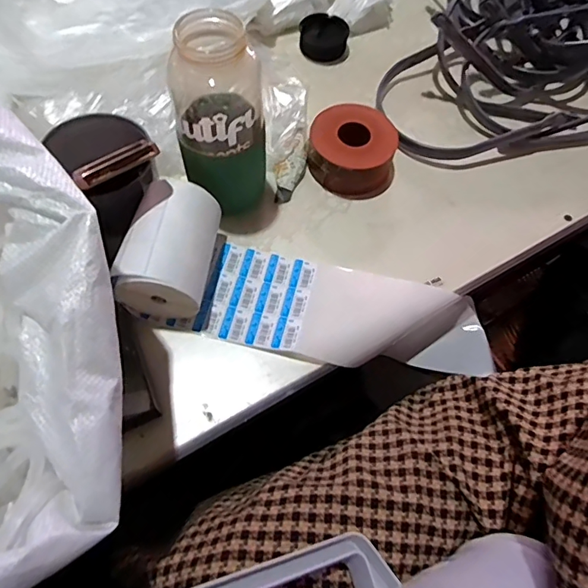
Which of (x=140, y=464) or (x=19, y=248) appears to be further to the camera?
(x=140, y=464)

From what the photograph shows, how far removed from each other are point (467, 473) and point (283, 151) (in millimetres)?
391

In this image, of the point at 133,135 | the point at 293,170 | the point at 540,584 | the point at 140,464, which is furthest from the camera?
the point at 293,170

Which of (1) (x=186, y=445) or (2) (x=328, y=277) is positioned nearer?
(1) (x=186, y=445)

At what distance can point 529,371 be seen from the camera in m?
0.444

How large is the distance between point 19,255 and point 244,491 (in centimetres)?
27.9

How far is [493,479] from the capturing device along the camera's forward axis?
0.387 m

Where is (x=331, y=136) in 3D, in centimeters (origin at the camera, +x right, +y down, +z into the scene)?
(4.2, -17.6, 51.9)

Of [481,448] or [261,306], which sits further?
[261,306]

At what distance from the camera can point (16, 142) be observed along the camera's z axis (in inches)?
11.76

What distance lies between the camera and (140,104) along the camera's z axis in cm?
51.6

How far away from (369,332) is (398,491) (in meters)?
0.153

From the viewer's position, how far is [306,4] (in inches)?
26.00

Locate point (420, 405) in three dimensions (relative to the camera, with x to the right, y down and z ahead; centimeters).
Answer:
(12.8, 11.3, 47.0)

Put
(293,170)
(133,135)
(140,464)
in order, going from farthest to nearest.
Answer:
1. (293,170)
2. (133,135)
3. (140,464)

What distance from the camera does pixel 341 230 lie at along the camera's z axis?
52.8 cm

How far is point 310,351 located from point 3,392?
253mm

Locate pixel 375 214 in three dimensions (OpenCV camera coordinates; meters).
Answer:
(0.095, -0.092, 0.541)

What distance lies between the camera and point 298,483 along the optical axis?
37.8 centimetres

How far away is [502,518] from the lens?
14.63 inches

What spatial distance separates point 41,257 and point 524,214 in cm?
51.7

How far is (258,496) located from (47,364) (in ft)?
0.630

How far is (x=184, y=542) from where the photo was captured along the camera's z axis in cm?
35.6
